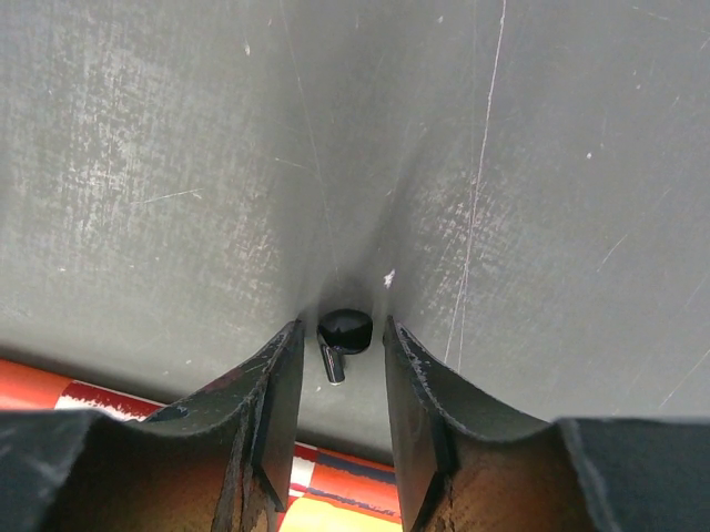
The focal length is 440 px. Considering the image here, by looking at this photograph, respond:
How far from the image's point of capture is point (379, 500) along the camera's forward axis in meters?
0.16

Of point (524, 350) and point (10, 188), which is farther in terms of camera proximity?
point (524, 350)

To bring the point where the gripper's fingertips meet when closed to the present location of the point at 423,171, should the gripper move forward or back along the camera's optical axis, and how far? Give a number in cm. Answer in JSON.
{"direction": "back", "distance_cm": 2.1}

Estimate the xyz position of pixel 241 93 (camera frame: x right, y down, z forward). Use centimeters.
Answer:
(-3.1, -4.8, 11.9)

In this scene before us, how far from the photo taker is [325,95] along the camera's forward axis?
119 millimetres

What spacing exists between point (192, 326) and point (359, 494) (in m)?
0.09

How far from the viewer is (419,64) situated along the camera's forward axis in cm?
11.6

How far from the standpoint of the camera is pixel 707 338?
153 millimetres

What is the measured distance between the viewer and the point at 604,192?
0.429ft

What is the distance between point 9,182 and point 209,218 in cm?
6.0

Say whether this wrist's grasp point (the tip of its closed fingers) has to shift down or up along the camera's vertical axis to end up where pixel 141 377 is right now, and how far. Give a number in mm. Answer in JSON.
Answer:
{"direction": "down", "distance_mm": 20}

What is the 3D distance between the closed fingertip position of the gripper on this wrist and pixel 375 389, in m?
0.03

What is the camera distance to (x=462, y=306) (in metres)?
0.15

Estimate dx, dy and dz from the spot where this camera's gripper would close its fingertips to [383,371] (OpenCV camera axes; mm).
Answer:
(14, 17, 10)

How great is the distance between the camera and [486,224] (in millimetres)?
135

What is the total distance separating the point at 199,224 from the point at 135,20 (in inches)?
2.22

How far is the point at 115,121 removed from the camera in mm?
122

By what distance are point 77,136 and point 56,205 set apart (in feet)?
0.08

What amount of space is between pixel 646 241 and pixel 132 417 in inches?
7.19

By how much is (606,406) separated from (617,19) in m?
0.13

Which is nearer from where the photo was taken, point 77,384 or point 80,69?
point 80,69

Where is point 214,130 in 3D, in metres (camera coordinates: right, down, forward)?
(-0.040, -0.040, 0.123)

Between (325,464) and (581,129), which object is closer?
(581,129)

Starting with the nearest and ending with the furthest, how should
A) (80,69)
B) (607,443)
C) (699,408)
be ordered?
1. (607,443)
2. (80,69)
3. (699,408)

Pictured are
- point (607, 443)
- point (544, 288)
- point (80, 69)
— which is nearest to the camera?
point (607, 443)

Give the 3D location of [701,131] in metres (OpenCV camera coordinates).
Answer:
(0.100, -0.040, 0.123)

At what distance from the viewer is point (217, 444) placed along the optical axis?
48 mm
